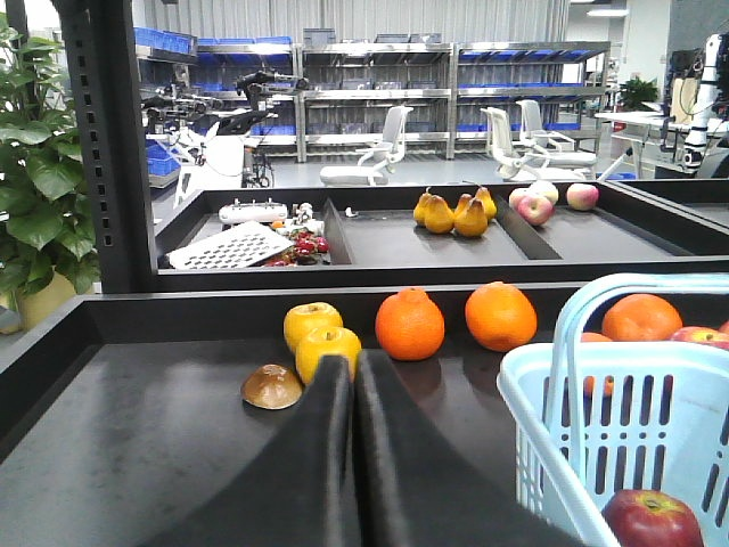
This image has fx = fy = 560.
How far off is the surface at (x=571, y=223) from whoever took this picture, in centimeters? I'd estimate 141.7cm.
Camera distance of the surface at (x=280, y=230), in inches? 49.6in, roughly.
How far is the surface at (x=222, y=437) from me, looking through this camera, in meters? It's roughly 0.587m from the lens.
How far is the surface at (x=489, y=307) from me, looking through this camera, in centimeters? Somewhere near 74.2cm.
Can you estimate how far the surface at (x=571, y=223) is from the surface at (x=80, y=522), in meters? It's about 1.255m.
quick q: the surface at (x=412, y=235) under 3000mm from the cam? yes
